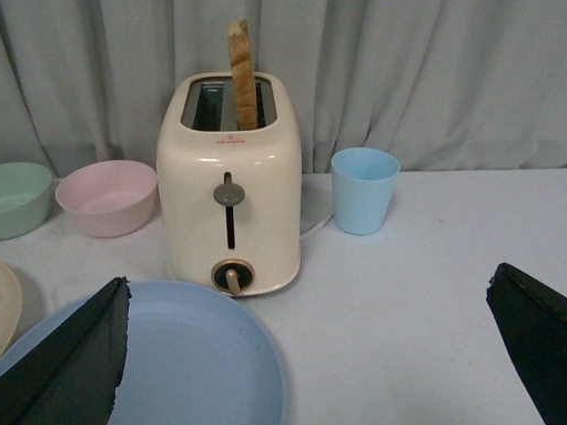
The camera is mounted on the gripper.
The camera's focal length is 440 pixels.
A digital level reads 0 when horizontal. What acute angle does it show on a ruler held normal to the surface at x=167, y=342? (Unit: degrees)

89 degrees

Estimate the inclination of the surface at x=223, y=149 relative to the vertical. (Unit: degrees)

79 degrees

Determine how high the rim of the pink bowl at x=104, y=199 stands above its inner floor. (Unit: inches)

1.6 inches

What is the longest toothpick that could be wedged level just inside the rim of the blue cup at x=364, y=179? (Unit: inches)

2.9 inches

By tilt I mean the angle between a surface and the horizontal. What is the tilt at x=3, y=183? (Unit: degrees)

70 degrees

